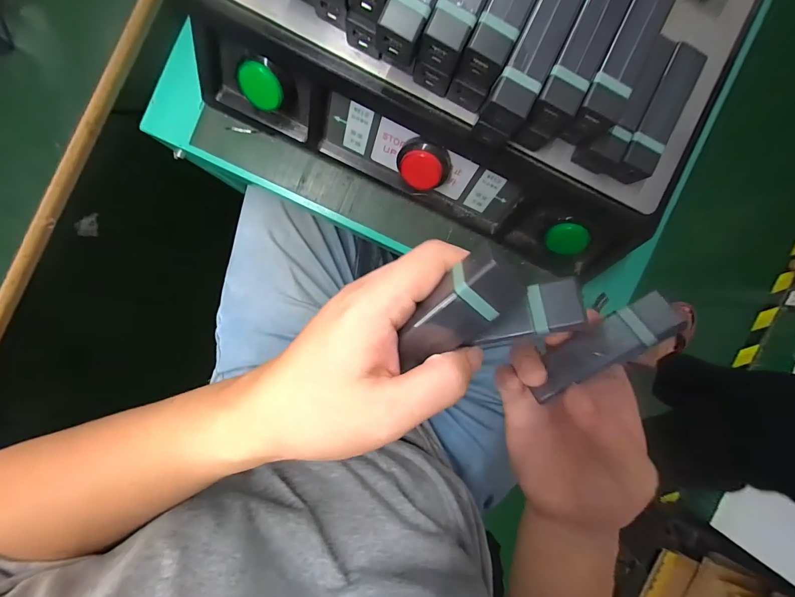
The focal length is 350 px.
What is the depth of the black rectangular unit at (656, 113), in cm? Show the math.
Opposite edges: (694, 47), (629, 183)
Actual size: about 10.8 cm
Size in the image = sqrt((694 - 629)^2 + (183 - 47)^2) = 151 px
Distance = focal length * actual size / size in the image = 350 * 10.8 / 151 = 25.0 cm
